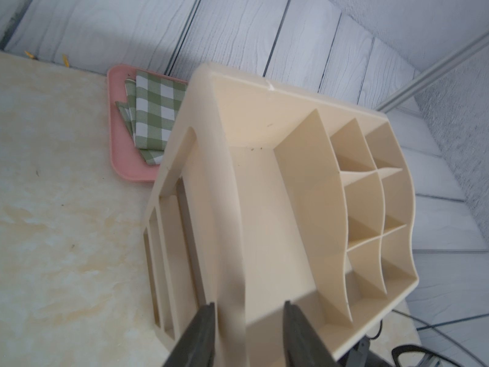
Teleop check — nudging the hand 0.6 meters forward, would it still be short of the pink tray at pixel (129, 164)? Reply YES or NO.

NO

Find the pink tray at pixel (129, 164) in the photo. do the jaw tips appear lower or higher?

lower

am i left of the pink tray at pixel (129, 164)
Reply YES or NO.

NO

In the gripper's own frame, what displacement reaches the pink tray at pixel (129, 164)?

left: 0.183 meters / down: 0.023 meters / forward: 0.254 meters

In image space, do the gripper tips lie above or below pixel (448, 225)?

below

